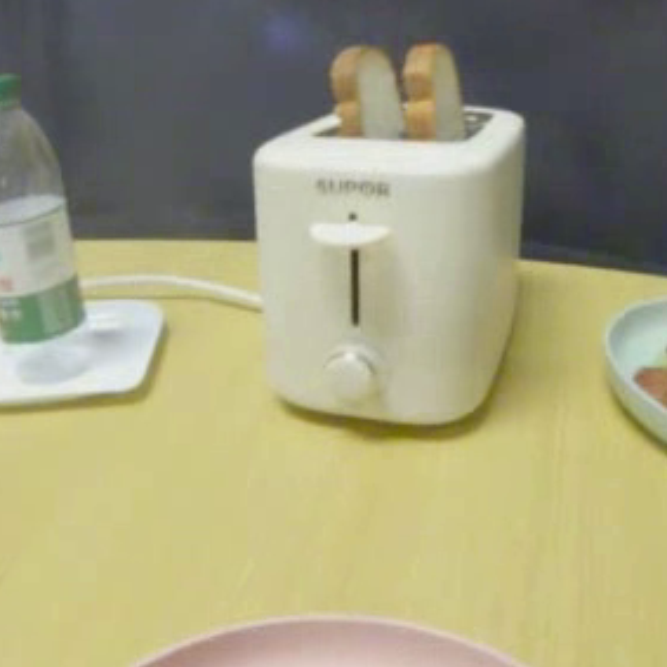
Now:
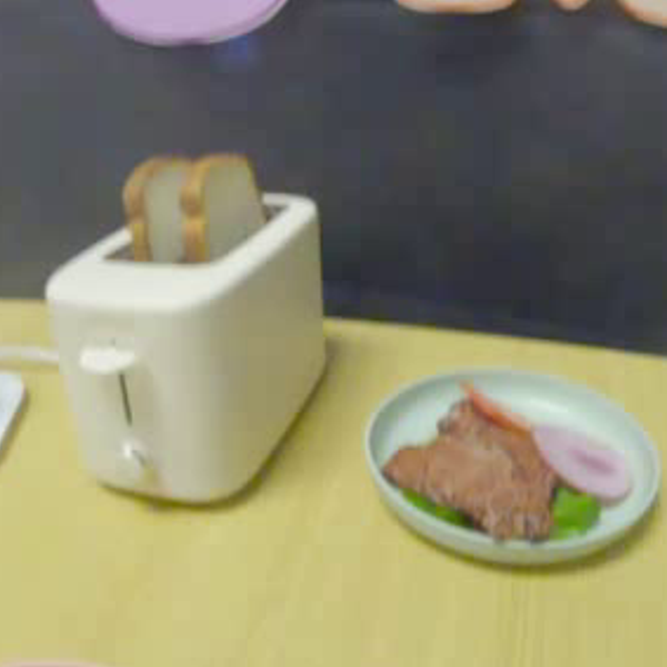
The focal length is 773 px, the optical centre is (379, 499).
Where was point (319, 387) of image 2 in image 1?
[518, 315]
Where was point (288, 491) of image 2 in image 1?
[520, 418]
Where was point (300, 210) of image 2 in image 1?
[507, 118]
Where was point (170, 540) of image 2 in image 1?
[395, 471]
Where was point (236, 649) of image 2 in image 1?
[523, 589]
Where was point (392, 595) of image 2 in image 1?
out of view
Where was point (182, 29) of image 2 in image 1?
out of view
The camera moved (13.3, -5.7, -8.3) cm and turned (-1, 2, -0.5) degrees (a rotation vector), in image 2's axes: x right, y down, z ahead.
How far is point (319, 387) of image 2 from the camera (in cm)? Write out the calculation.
In image 1: (518, 315)
Lens distortion: too large to triangulate
Estimated depth ~ 64.8 cm
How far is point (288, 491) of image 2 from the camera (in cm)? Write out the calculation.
In image 1: (520, 418)
Lens distortion: too large to triangulate
Estimated depth ~ 53.9 cm
